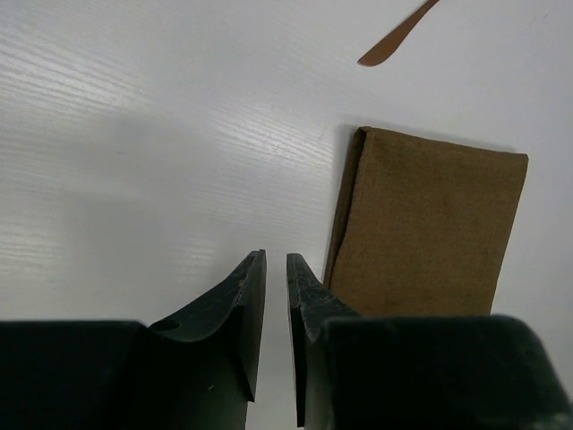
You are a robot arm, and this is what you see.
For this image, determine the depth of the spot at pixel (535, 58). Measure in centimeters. I'd estimate 37.3 cm.
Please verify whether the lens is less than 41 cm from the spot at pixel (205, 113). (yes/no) Yes.
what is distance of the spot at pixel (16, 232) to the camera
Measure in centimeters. Looks like 20.6 cm.
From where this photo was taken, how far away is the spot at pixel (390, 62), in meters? Roughly 0.293 m from the viewpoint.
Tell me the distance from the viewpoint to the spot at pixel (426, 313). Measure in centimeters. Its depth is about 38.4 cm.
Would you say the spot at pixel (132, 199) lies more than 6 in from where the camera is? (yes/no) Yes.
